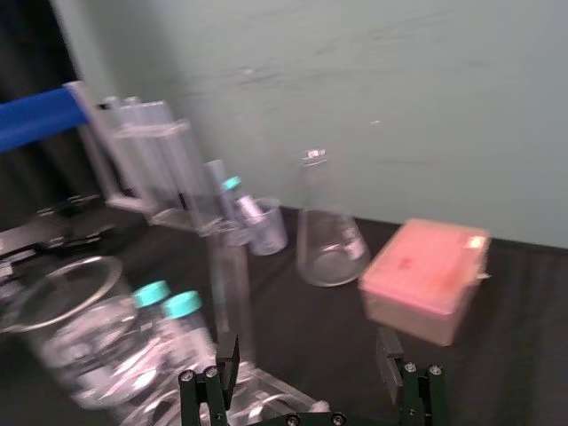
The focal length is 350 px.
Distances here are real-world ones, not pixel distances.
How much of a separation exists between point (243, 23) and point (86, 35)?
2.028ft

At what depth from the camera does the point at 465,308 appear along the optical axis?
338mm

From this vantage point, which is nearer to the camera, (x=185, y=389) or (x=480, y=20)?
(x=185, y=389)

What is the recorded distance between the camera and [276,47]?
71.8 cm

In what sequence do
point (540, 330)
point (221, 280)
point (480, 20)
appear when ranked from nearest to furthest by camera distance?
point (540, 330) < point (221, 280) < point (480, 20)

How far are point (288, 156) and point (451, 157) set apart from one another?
1.198 ft

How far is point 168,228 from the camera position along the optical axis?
616 millimetres

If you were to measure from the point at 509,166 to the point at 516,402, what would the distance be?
0.449 meters

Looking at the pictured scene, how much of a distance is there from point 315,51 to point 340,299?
19.96 inches

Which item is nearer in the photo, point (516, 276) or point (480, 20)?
point (516, 276)

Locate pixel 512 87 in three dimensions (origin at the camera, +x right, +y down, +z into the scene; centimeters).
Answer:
(34.6, -20.2, 53.1)

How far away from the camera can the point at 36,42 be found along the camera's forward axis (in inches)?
42.12

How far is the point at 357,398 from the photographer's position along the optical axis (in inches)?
11.24

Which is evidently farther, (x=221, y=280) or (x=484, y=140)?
(x=484, y=140)

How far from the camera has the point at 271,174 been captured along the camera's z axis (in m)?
0.907

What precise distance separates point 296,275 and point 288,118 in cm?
46.1

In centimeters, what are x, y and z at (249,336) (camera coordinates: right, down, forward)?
(-4.0, 12.4, 36.7)

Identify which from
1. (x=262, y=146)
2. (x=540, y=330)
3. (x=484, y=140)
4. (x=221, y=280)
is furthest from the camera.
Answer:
(x=262, y=146)

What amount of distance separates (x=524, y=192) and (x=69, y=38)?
4.324 feet

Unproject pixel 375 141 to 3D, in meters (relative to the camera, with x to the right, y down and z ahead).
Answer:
(0.177, -0.155, 0.702)

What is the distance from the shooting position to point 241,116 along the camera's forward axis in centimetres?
86.5

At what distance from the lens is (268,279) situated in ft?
1.455

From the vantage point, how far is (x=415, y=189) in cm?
70.5
